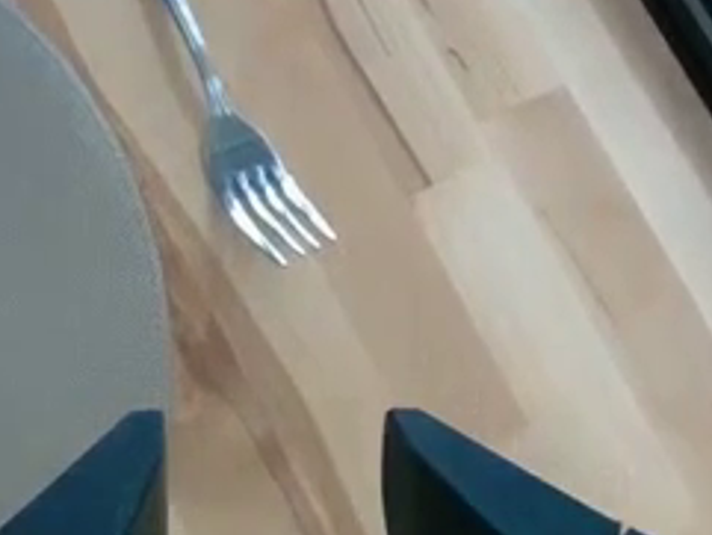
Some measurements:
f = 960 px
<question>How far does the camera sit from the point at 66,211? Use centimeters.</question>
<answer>I'd estimate 33.7 centimeters.</answer>
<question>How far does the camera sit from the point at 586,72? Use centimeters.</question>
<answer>I'd estimate 41.7 centimeters.</answer>
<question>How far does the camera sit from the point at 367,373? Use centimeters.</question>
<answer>I'd estimate 35.6 centimeters.</answer>
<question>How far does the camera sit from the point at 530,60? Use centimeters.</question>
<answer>I'd estimate 41.1 centimeters.</answer>
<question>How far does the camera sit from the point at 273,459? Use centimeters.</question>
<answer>I'd estimate 33.8 centimeters.</answer>
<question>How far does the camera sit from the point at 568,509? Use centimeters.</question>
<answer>I'd estimate 8.2 centimeters.</answer>
